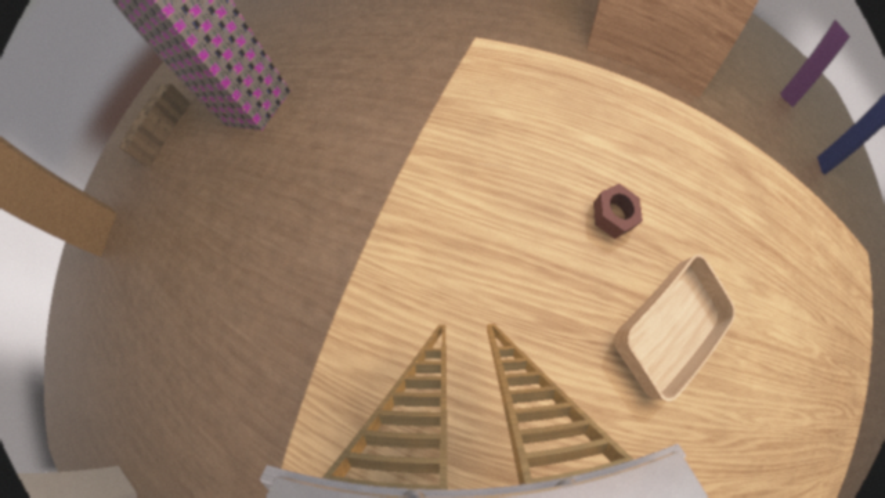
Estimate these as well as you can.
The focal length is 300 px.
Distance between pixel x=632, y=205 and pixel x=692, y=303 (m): 0.089
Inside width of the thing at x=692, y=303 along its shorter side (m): 0.058
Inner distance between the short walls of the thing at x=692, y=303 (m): 0.090
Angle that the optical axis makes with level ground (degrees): 71
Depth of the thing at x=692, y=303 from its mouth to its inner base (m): 0.019
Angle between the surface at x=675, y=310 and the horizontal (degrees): 0
